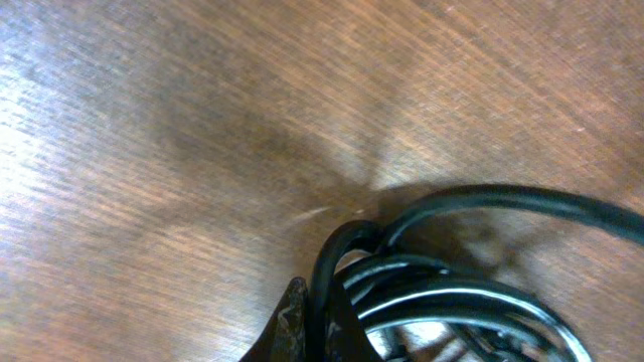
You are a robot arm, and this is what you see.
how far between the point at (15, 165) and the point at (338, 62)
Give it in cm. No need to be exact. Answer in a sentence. Measured point to point, the point at (15, 165) and the point at (338, 62) are 11 cm apart.
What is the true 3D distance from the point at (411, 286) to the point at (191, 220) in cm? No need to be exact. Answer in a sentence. Measured in 3D, the distance from the point at (411, 286) to the point at (191, 220) is 8 cm.
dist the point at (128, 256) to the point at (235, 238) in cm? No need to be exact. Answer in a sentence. Measured point to point, the point at (128, 256) and the point at (235, 238) are 4 cm apart.
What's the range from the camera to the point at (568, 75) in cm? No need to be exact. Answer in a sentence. The distance between the lens and the point at (568, 75) is 11 cm.
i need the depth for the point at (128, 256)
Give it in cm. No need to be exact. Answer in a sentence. The camera sees the point at (128, 256) at a depth of 12 cm.
